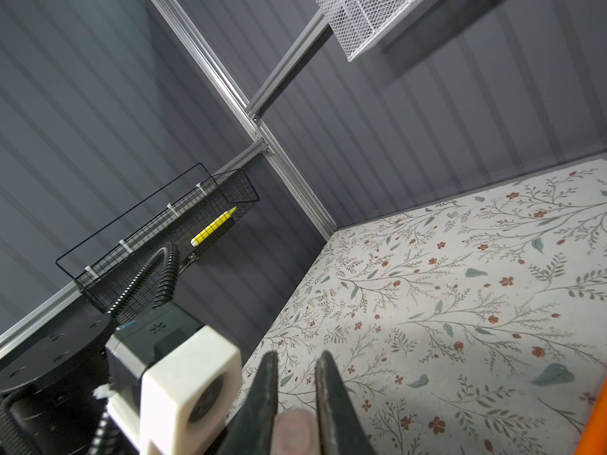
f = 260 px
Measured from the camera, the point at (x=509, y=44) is 42 centimeters away.
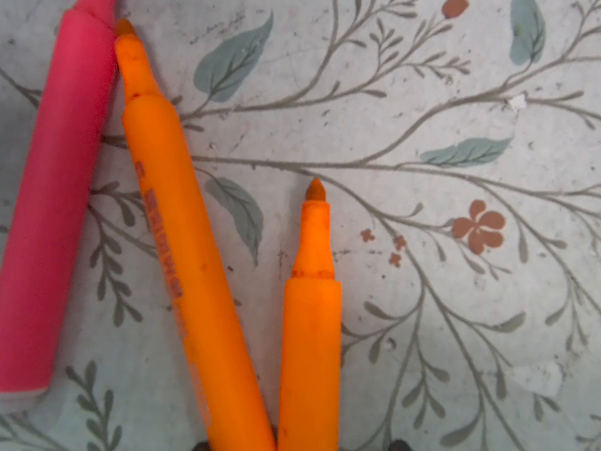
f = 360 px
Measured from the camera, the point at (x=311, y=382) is 8 centimeters away.
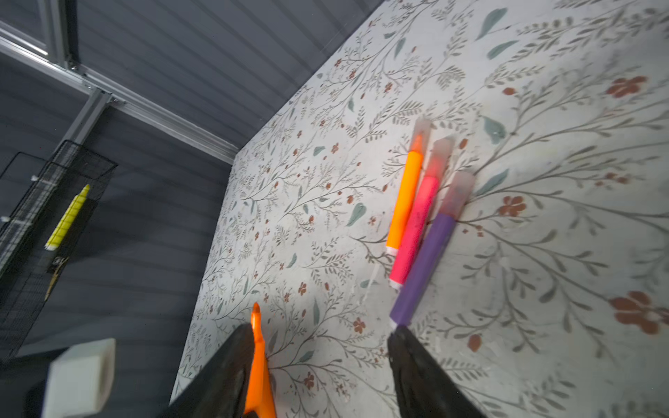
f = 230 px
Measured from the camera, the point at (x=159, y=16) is 49 centimeters away.
